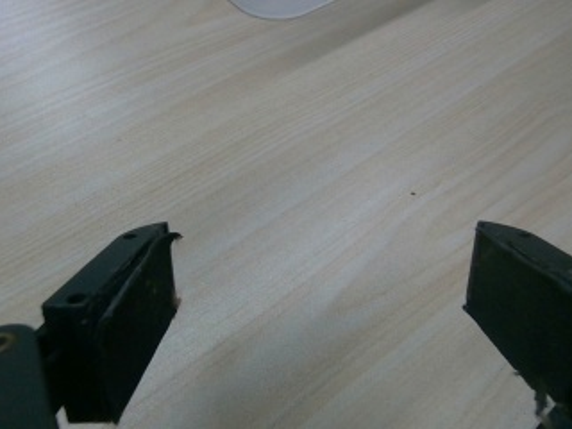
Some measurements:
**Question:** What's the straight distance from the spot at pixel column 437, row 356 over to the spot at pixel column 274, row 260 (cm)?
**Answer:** The distance from the spot at pixel column 437, row 356 to the spot at pixel column 274, row 260 is 6.7 cm.

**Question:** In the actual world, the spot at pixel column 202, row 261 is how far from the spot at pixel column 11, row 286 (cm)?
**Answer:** From the spot at pixel column 202, row 261 to the spot at pixel column 11, row 286 it is 6.9 cm.

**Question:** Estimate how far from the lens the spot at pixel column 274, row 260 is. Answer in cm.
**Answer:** Looking through the camera, the spot at pixel column 274, row 260 is about 14.9 cm away.

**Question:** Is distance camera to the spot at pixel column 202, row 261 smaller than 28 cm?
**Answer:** yes

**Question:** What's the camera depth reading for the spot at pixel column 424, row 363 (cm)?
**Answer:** Along the camera's viewing axis, the spot at pixel column 424, row 363 is 13.1 cm out.

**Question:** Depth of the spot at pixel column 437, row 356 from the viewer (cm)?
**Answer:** The spot at pixel column 437, row 356 appears at a camera distance of 13.2 cm.

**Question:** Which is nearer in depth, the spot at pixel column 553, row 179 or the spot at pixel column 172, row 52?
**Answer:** Of the spot at pixel column 553, row 179 and the spot at pixel column 172, row 52, nearest the camera position is the spot at pixel column 553, row 179.

